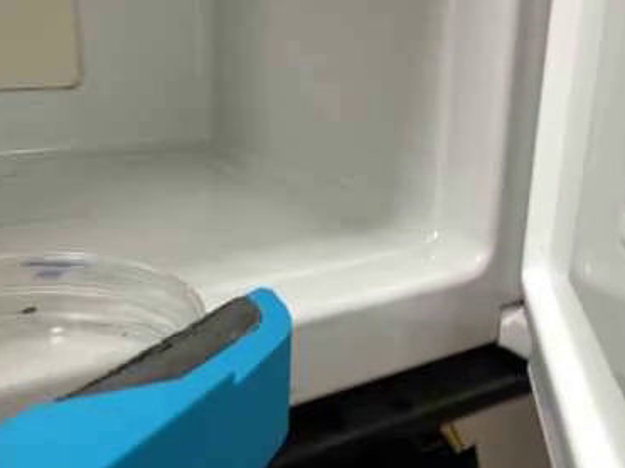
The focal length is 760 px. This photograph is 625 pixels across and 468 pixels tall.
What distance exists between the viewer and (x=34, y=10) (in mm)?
401

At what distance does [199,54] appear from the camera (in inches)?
17.67

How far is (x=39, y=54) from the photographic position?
411mm

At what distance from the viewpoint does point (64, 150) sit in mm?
434

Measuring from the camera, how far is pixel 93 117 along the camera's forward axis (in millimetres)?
436

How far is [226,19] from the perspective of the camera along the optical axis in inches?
16.85

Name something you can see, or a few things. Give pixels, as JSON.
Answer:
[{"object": "white chamber", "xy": [331, 59]}]
